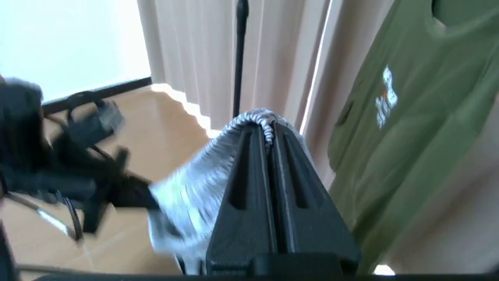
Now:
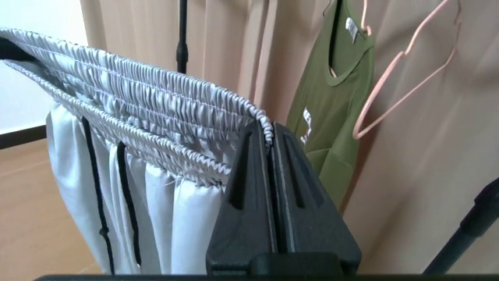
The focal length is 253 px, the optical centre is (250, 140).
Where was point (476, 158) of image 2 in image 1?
out of view
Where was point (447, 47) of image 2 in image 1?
out of view
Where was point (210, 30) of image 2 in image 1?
out of view
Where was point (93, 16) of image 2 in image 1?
out of view
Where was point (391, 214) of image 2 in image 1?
[474, 190]
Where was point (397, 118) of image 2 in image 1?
out of view
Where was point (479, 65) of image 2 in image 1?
out of view
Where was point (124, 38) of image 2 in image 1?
out of view
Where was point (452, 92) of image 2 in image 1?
out of view
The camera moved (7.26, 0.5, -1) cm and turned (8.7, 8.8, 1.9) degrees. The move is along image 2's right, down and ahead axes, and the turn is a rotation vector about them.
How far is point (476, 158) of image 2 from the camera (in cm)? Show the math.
Same point in image 1: out of view, so can't triangulate
Depth by eye ≈ 48.6 cm
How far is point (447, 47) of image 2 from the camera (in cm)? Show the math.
Same point in image 1: out of view, so can't triangulate
Depth by eye ≈ 45.2 cm
